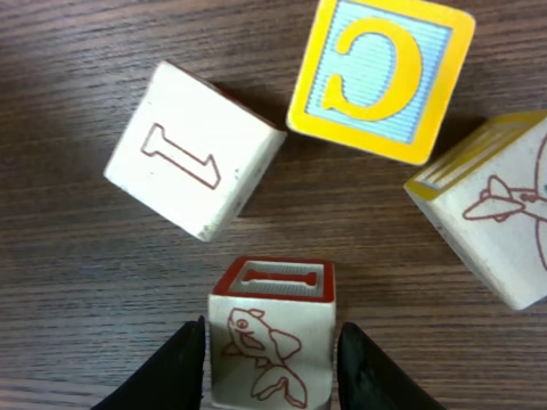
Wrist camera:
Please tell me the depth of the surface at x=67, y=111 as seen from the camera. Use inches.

approximately 4.5 in

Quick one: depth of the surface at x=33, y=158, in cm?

approximately 11.9 cm

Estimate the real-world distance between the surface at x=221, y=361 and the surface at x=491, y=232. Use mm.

approximately 66 mm

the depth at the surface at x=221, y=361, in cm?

approximately 8.8 cm

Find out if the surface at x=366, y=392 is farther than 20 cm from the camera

no

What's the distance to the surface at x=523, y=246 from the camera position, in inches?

approximately 2.9 in

